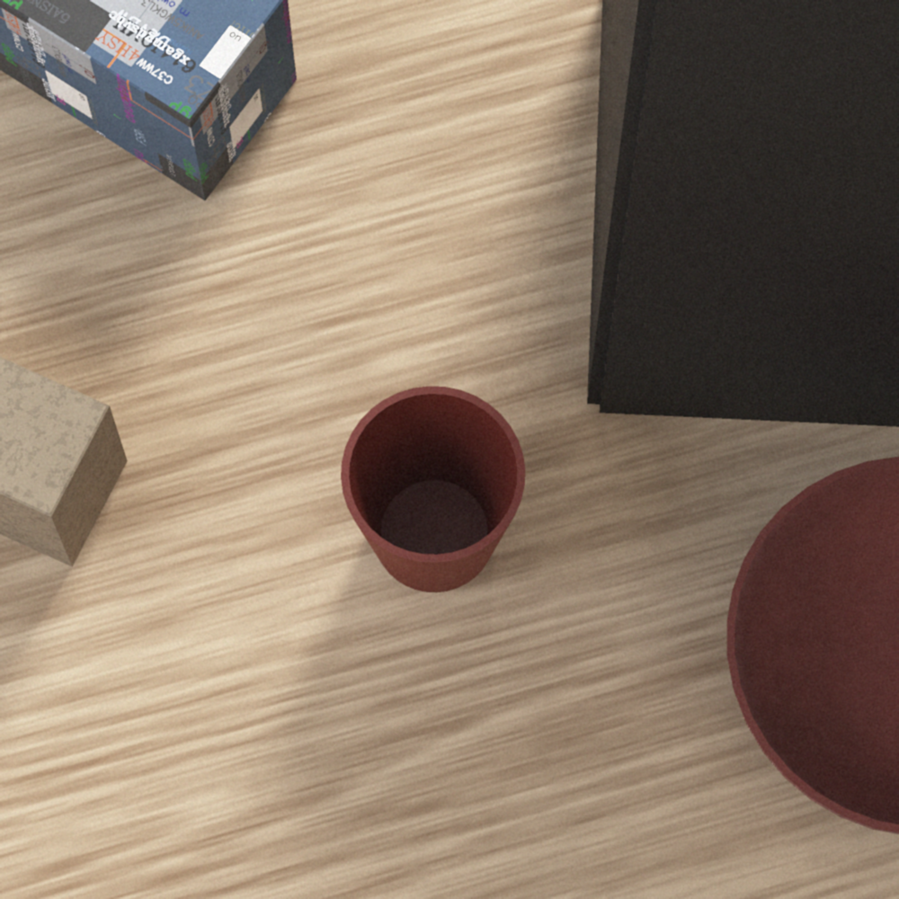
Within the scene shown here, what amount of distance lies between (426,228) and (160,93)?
0.426ft

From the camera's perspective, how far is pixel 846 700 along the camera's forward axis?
1.215m

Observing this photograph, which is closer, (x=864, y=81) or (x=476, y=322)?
(x=864, y=81)

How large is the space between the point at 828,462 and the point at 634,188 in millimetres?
248

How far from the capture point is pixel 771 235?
1066 mm

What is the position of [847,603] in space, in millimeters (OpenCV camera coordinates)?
(152, 59, 1226)

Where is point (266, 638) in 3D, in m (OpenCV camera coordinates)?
(-0.070, 0.072, 1.226)

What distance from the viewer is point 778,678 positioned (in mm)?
1209

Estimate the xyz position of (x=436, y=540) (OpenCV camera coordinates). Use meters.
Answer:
(-0.005, 0.035, 1.234)

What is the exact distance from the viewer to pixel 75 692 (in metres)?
1.220

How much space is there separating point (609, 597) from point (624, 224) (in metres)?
0.207

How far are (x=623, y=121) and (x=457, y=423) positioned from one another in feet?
0.744

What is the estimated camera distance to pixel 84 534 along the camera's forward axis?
1231 mm

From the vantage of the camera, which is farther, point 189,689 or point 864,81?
point 189,689

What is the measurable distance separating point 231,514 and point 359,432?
95 mm

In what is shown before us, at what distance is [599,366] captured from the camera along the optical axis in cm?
121.1

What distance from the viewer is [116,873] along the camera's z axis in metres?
1.199

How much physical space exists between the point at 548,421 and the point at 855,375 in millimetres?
127

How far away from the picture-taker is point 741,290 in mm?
1117

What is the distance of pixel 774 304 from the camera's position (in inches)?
44.42
